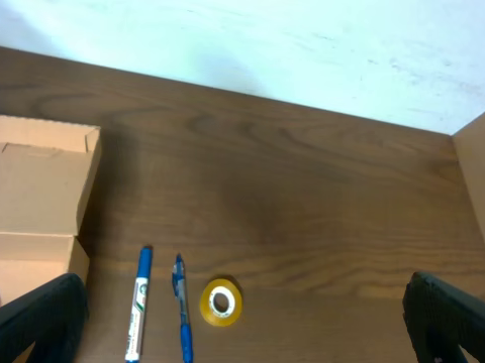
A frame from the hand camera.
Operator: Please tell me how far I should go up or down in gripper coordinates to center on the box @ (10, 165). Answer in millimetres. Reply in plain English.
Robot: The up/down move of the end effector in its own frame that lines it up with the box @ (10, 165) is 73mm down.
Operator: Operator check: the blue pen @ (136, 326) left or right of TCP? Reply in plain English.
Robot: The side of the gripper that the blue pen @ (136, 326) is on is the left.
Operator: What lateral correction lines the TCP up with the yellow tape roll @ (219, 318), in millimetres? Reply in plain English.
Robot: The left-right offset of the yellow tape roll @ (219, 318) with respect to the end effector is 31mm to the left.
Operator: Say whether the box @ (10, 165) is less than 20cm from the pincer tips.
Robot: No.
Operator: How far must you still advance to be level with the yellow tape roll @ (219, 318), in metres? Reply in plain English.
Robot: In the gripper's forward direction, the gap from the tips to the yellow tape roll @ (219, 318) measures 0.232m.
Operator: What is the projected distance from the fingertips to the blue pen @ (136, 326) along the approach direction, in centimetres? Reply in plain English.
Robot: The forward distance from the fingertips along the gripper's axis to the blue pen @ (136, 326) is 21.0cm.
